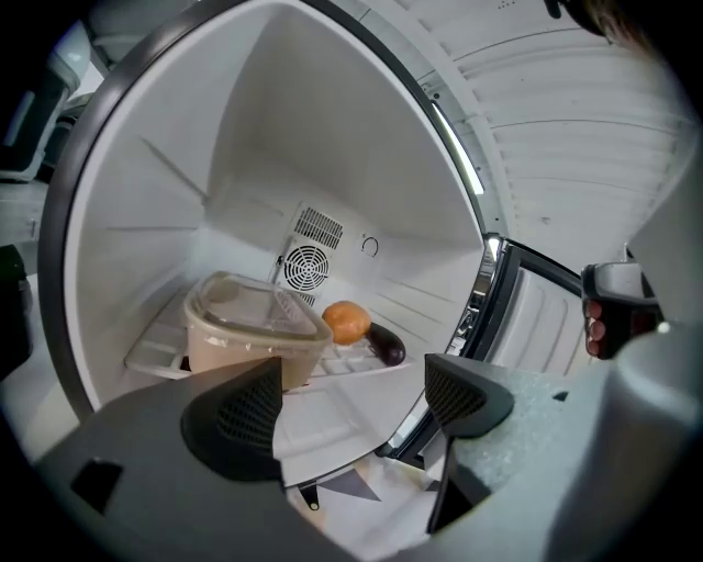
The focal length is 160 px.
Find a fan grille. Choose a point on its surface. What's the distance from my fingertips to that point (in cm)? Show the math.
Where the fingertips would meet: at (365, 354), depth ≈ 11.0 cm
Fan grille: at (305, 268), depth ≈ 27.5 cm
Ahead = object depth - fingertip depth = 27.5 - 11.0 = 16.5 cm
Right of the fingertips ≈ -9.0 cm
Down from the fingertips ≈ -7.1 cm
Distance = sqrt(ahead^2 + right^2 + down^2) = sqrt(16.5^2 + (-9.0)^2 + (-7.1)^2) = 20.1 cm
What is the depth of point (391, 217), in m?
0.277
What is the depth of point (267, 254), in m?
0.240
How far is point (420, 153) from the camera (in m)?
0.122
